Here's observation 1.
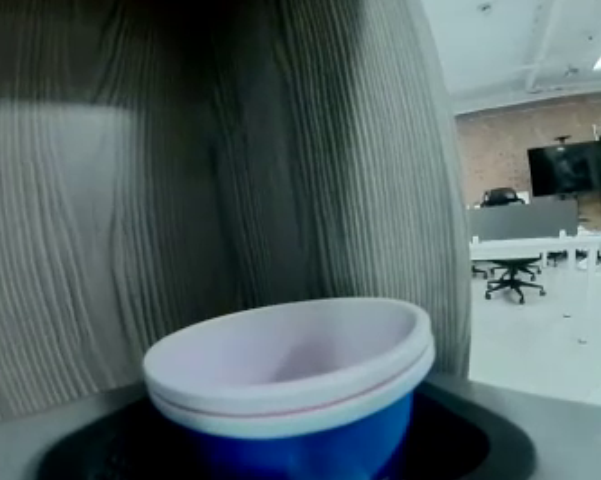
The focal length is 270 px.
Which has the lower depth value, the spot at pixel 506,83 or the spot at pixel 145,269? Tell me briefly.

The spot at pixel 145,269 sits closer.

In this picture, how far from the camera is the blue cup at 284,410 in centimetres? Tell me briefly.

It's 5.3 centimetres away.

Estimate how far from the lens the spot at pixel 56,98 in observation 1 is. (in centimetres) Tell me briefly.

9.1 centimetres from the camera.

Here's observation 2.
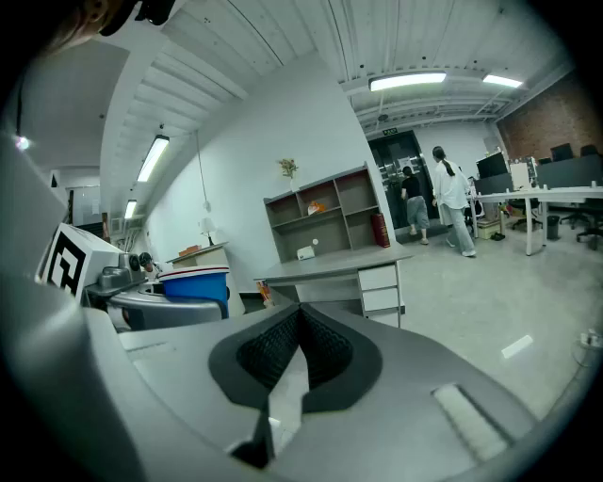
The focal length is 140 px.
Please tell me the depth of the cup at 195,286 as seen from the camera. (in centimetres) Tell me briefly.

About 10.1 centimetres from the camera.

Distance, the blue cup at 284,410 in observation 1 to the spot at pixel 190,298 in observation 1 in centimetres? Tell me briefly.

I get 10.9 centimetres.

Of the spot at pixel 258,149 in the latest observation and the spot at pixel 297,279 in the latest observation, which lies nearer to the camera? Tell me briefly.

That's the spot at pixel 297,279 in the latest observation.

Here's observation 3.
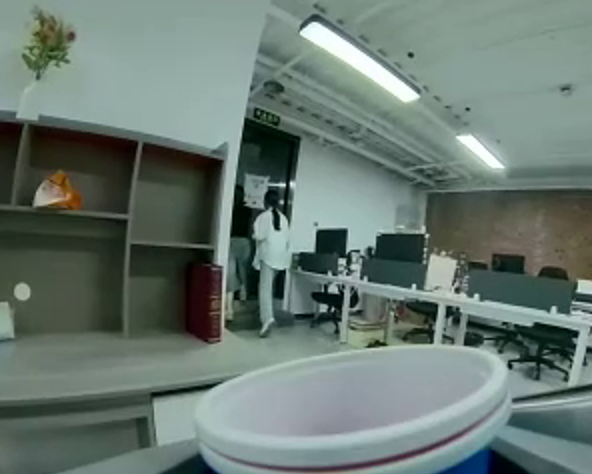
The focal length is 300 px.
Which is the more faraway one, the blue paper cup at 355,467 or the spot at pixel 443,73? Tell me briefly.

It would be the spot at pixel 443,73.

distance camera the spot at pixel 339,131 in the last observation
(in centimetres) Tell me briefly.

Somewhere near 441.7 centimetres.

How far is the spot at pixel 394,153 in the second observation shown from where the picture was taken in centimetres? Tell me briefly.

Looks like 302.0 centimetres.

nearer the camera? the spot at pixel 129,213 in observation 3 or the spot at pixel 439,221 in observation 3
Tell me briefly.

Closer: the spot at pixel 129,213 in observation 3

